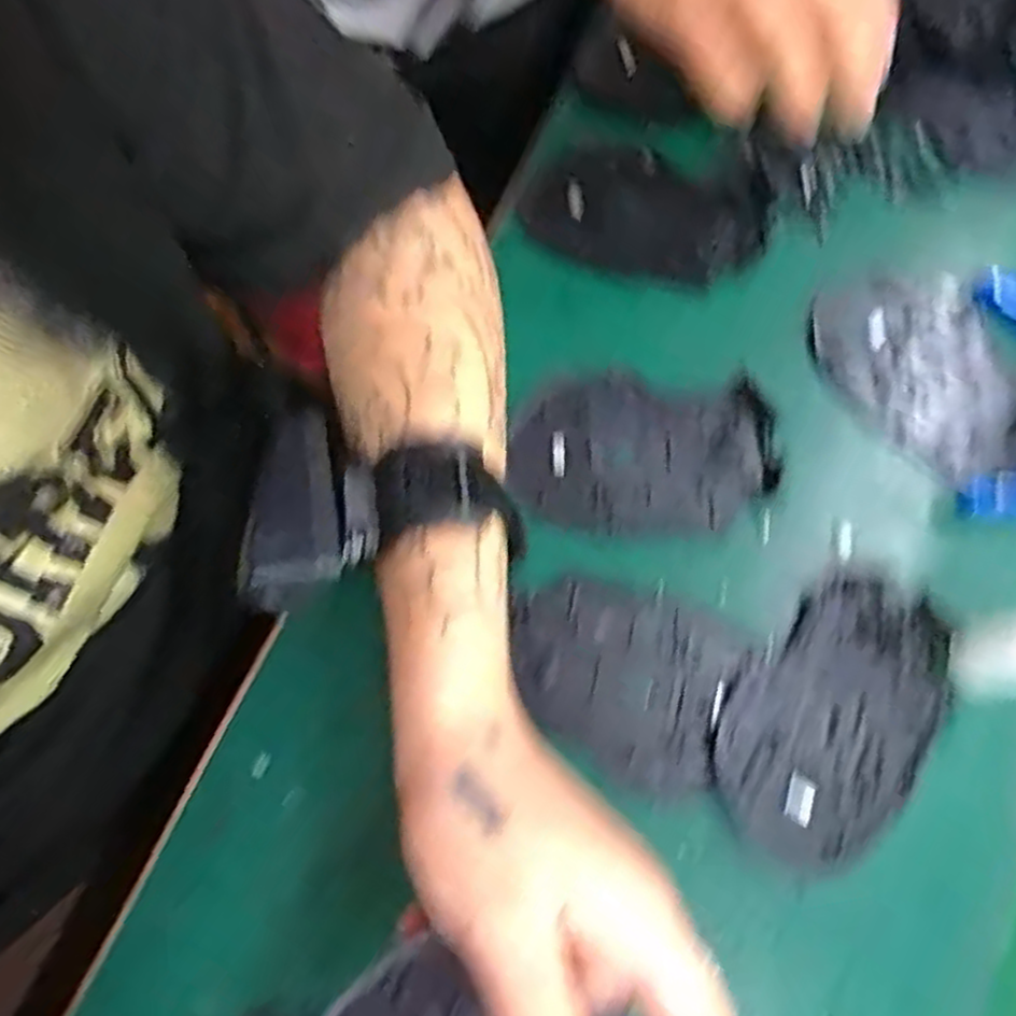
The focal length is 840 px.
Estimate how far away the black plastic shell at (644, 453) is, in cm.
35.9
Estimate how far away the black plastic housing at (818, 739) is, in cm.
32.2
